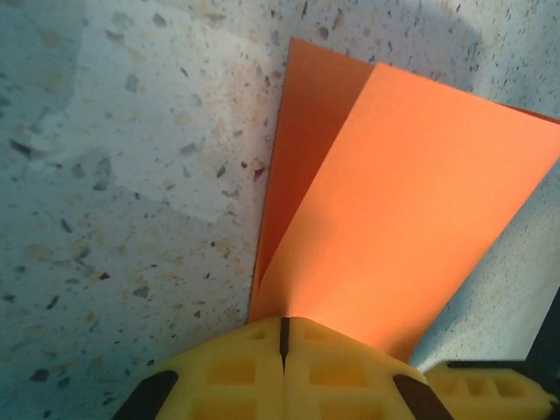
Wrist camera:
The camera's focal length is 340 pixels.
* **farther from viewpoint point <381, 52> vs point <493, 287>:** point <493, 287>
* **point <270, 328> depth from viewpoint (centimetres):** 8.2
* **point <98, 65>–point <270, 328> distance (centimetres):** 6.4
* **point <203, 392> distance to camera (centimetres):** 5.7
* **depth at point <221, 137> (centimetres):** 6.3
